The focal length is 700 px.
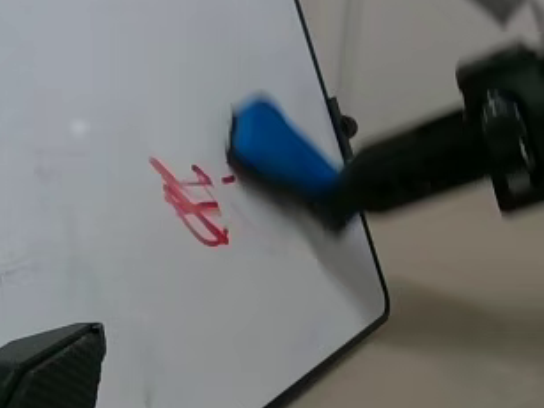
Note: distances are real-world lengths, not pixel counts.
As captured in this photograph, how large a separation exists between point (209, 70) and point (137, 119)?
55 mm

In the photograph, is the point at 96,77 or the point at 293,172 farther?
the point at 293,172

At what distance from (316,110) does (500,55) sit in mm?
109

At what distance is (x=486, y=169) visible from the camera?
0.275 m

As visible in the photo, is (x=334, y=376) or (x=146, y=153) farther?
(x=334, y=376)

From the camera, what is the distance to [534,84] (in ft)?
0.852

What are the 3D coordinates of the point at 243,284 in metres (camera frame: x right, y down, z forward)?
(-0.011, 0.032, 0.273)

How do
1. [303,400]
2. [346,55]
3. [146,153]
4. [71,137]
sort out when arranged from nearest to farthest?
[71,137] → [146,153] → [303,400] → [346,55]

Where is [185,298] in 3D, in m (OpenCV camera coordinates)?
(-0.030, 0.033, 0.244)

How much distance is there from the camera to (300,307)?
302 millimetres

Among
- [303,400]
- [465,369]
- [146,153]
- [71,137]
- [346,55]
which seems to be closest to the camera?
[71,137]

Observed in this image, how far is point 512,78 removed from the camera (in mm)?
263

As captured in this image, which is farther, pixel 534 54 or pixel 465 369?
pixel 465 369

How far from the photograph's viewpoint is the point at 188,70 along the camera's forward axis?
0.280m

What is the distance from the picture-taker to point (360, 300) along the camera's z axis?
0.347m

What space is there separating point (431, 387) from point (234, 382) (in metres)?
0.101

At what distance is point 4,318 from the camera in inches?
7.20

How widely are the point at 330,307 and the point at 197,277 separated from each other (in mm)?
90

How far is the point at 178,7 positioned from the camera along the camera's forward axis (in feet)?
0.934

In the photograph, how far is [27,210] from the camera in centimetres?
20.0

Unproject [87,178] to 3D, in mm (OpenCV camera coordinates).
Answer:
(-58, -8, 222)

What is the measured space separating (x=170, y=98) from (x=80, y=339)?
0.183 meters

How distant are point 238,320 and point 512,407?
0.127 m
